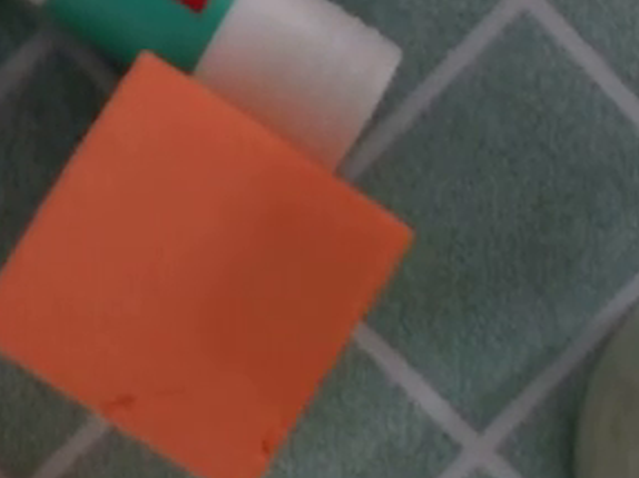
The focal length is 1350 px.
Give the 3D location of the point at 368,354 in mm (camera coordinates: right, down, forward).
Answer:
(7, 16, 189)

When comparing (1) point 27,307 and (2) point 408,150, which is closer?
(1) point 27,307

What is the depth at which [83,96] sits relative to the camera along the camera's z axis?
18.5 cm

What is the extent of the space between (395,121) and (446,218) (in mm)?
16

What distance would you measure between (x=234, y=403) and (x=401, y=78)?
62mm

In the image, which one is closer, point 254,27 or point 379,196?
point 254,27

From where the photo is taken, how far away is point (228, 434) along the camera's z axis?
0.151 meters

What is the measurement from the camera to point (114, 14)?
16.9cm

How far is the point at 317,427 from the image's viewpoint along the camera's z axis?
0.188 m

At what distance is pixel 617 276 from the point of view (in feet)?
0.641

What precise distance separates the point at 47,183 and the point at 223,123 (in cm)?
4.3

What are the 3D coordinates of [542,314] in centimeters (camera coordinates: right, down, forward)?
(3.2, 1.1, 19.3)

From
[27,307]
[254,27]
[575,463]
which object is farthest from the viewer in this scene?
[575,463]

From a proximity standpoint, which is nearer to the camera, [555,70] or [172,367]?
[172,367]

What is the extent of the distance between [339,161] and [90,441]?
5.2cm

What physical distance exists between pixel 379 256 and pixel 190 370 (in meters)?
0.025

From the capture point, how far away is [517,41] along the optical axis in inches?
7.67

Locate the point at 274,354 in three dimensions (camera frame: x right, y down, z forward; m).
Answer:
(-0.005, 0.013, 0.151)

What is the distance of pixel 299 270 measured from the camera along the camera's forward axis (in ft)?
0.496

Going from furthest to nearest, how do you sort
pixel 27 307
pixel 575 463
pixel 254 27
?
pixel 575 463 → pixel 254 27 → pixel 27 307

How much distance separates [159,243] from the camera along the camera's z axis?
0.149 m

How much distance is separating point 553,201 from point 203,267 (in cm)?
6.5

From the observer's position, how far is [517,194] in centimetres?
19.4
